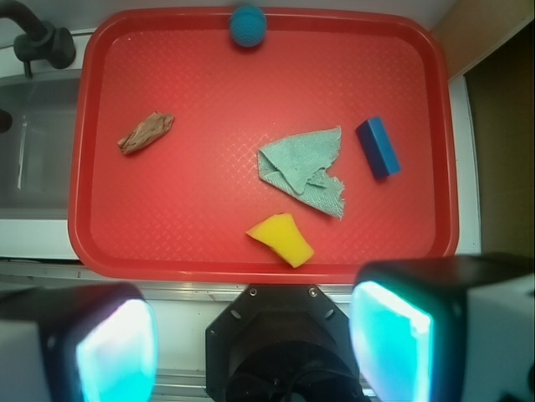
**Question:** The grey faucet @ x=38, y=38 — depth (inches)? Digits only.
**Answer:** 10.6

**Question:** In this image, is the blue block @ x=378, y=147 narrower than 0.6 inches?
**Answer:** No.

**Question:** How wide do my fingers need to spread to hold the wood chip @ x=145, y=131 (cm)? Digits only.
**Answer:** 2.2

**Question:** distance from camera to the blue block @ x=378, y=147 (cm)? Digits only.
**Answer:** 27.2

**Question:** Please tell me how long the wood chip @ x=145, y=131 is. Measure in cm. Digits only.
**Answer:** 6.4

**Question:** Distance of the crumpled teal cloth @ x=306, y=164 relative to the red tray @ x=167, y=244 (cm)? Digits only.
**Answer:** 16.3

